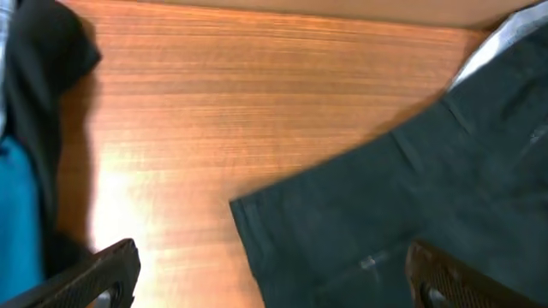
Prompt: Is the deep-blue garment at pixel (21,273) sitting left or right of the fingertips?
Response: left

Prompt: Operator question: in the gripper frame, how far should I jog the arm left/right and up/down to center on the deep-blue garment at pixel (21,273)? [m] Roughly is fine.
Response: 0.16 left and 0.08 down

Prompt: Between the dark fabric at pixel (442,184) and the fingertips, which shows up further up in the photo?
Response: the dark fabric at pixel (442,184)

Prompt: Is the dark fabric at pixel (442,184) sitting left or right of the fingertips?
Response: right

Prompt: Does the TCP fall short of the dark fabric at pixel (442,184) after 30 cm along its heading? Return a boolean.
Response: false

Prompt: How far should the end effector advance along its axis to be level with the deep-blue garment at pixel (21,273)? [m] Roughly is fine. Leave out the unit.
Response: 0.06

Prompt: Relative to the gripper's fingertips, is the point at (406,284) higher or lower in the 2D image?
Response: lower

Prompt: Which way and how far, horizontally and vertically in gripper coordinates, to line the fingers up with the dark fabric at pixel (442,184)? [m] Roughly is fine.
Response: 0.17 right and 0.08 down

